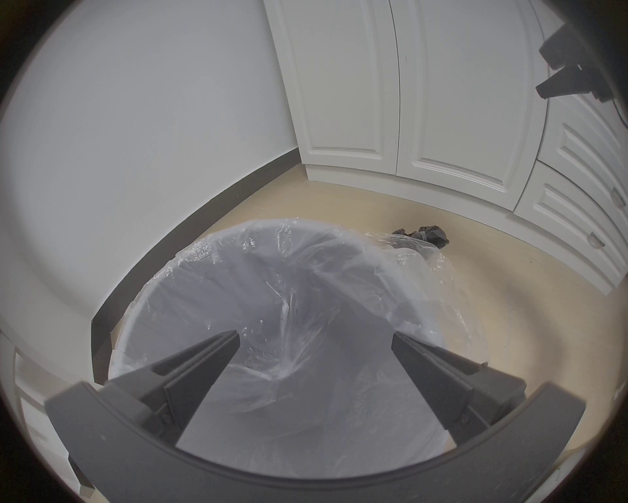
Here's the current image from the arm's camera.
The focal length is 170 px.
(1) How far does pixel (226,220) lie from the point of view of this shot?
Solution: 645 millimetres.
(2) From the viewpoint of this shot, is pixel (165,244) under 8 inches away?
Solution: Nope.
